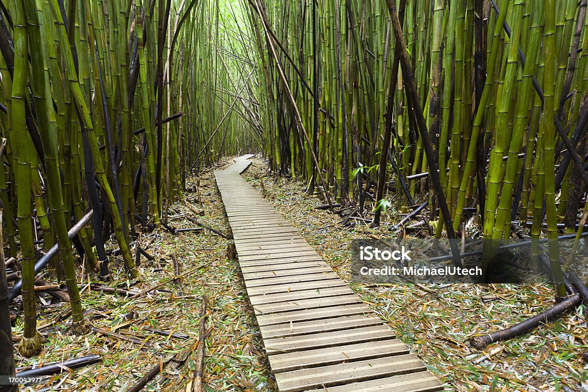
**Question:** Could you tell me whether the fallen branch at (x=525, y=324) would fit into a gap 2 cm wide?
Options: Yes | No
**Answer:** No

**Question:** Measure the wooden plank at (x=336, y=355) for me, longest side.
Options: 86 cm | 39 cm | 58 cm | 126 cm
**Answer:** 58 cm

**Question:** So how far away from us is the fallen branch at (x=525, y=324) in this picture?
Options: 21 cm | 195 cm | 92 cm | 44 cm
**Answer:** 195 cm

